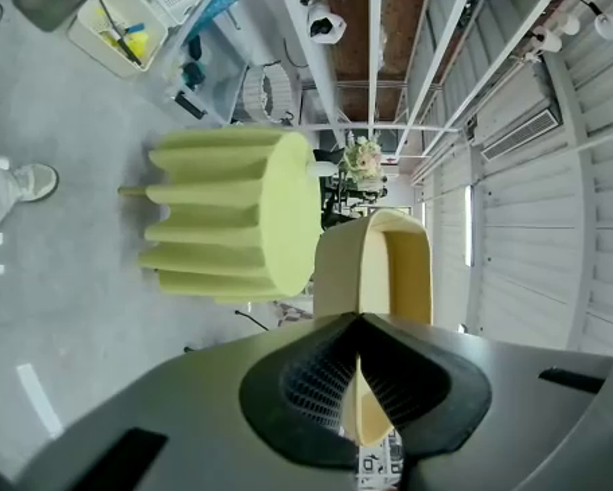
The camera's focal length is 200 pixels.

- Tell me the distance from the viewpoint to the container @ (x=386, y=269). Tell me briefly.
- I'd say 0.19 metres.
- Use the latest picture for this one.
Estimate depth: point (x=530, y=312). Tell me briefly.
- Around 1.54 metres.
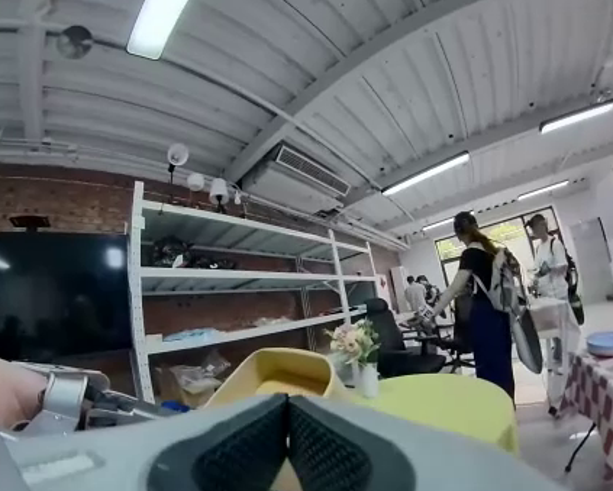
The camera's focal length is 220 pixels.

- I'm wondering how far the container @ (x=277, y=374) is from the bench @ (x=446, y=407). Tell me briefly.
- I'd say 0.66 metres.
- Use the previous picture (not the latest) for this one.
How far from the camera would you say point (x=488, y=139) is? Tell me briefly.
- Roughly 1.90 metres.
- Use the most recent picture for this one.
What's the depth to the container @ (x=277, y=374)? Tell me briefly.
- Roughly 0.25 metres.
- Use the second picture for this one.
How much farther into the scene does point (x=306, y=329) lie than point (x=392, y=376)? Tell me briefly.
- Looks like 1.07 metres.
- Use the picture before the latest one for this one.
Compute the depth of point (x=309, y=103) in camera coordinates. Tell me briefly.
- 2.50 metres.
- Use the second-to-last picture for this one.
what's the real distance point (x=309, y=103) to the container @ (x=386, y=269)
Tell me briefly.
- Just about 3.09 metres.
